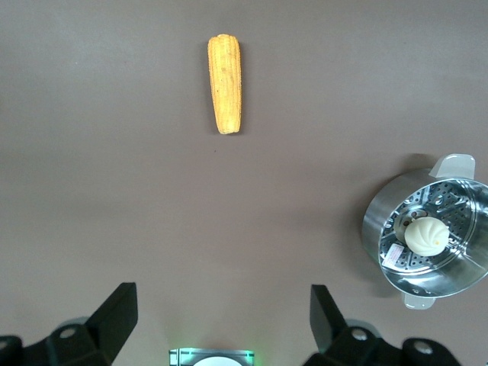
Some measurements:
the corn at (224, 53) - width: 4.8 centimetres
